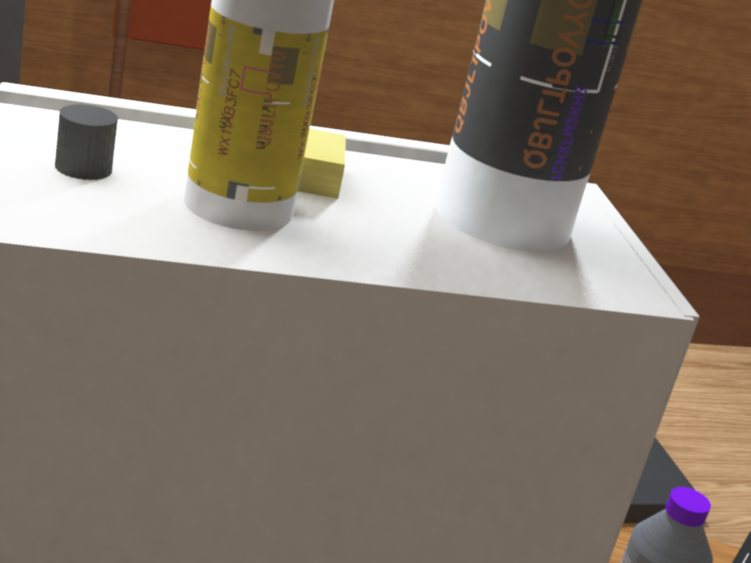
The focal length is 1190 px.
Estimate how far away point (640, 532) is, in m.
0.892
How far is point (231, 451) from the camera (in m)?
0.584
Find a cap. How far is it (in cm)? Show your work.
Position in the image: (85, 141)
Endpoints: (81, 178), (89, 105)
Span in the image = sqrt((89 - 81)**2 + (178 - 105)**2) = 73 px
True span ~ 3.8 cm
Distance from the camera = focal length * true span / span in the image = 1190 * 3.8 / 73 = 61.9 cm
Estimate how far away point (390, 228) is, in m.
0.613
